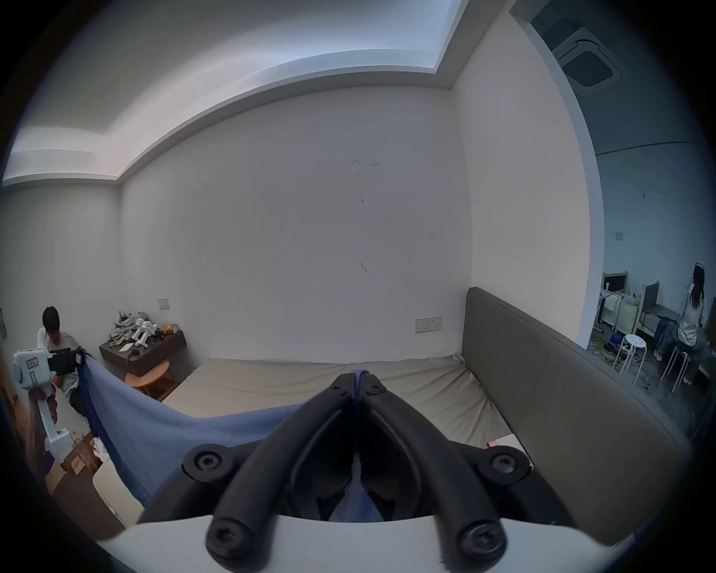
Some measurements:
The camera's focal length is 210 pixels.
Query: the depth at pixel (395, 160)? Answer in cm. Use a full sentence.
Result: Relative to the camera, pixel (395, 160) sits at a depth of 109.5cm.
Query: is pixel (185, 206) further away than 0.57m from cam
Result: yes
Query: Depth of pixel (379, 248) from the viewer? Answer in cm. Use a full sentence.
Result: The range from the camera to pixel (379, 248) is 121.5cm.
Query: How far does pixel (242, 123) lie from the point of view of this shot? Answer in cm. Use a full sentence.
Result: From the viewpoint of this photo, pixel (242, 123) is 103.1cm away.
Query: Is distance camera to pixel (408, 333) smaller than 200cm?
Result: yes
